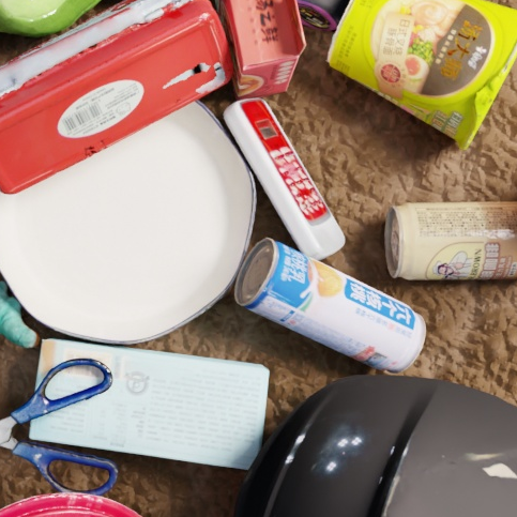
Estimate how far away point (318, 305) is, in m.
0.691
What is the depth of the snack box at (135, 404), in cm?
73.8
